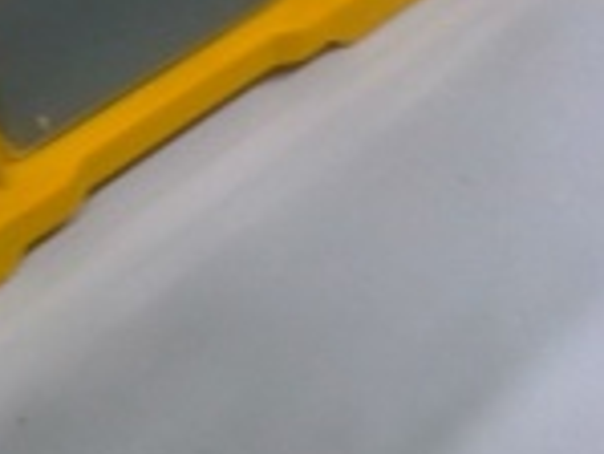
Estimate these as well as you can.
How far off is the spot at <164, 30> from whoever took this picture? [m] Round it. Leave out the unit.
0.25
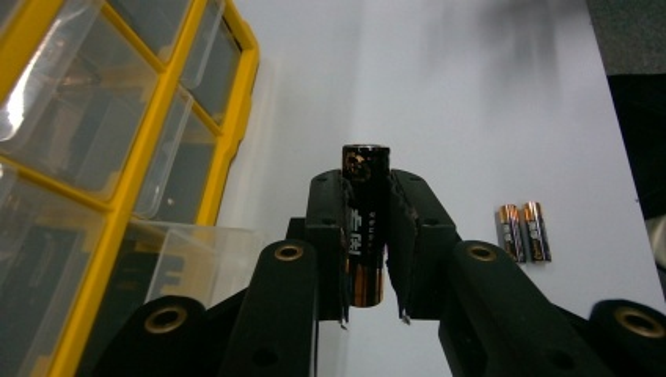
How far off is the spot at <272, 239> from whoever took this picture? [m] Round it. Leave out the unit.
0.33
